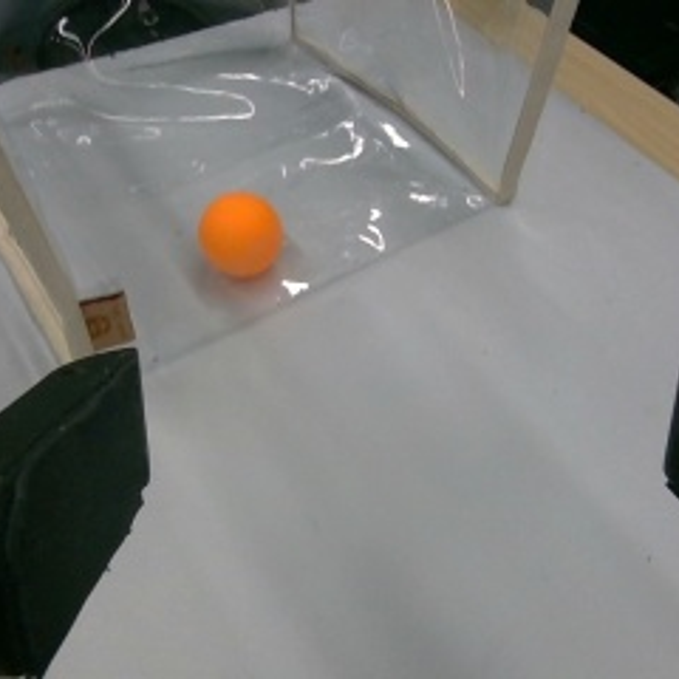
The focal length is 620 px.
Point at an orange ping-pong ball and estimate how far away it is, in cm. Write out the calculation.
Position in the image: (241, 236)
Opposite edges: (199, 234), (281, 234)
Size in pixels = 281 − 199 = 82 px
True size ≈ 3.8 cm
Distance from the camera = focal length × true size / size in pixels = 620 × 3.8 / 82 = 28.7 cm
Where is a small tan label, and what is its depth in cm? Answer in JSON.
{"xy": [103, 309], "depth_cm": 23.2}
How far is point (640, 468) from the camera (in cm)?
26.6
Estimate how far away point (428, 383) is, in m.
0.283
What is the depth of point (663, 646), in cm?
22.6
